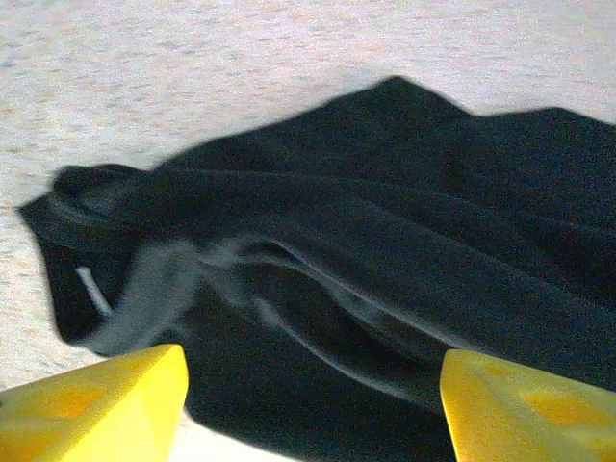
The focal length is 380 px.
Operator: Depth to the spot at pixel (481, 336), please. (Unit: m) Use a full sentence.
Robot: The camera sees the spot at pixel (481, 336) at a depth of 0.138m.
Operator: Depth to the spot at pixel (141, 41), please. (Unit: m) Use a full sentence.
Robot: The camera sees the spot at pixel (141, 41) at a depth of 0.222m.
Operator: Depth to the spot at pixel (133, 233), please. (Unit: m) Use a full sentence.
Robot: The camera sees the spot at pixel (133, 233) at a depth of 0.169m.
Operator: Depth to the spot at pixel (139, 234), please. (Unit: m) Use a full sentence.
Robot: The camera sees the spot at pixel (139, 234) at a depth of 0.168m.
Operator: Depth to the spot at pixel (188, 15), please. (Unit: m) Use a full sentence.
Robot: The camera sees the spot at pixel (188, 15) at a depth of 0.231m.
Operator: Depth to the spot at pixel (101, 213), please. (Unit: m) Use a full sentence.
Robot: The camera sees the spot at pixel (101, 213) at a depth of 0.170m.
